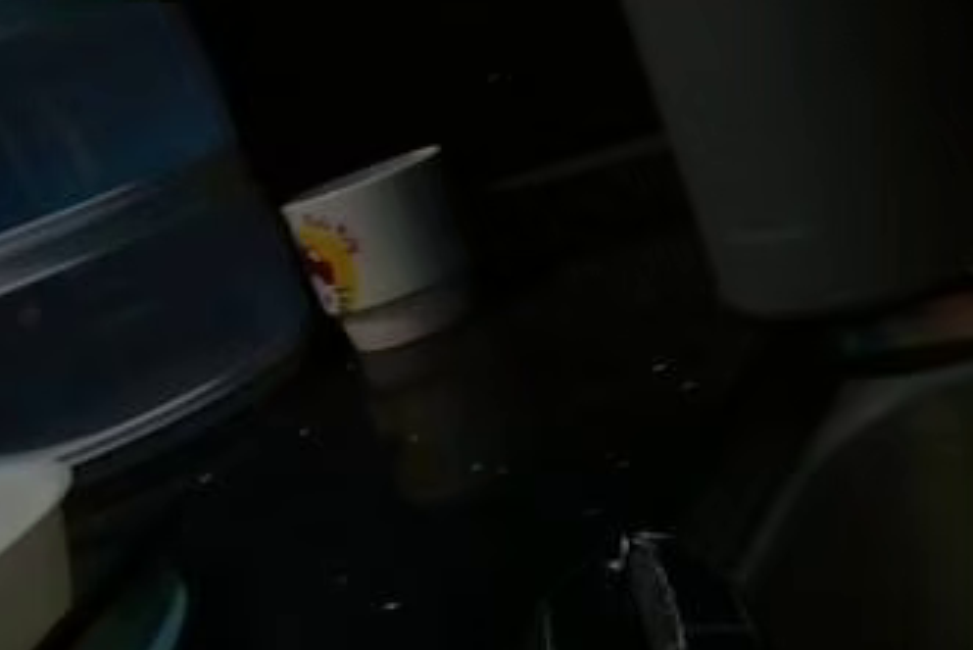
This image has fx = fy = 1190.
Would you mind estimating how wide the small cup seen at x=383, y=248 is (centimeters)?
About 8 cm
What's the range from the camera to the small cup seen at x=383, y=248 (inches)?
About 22 in
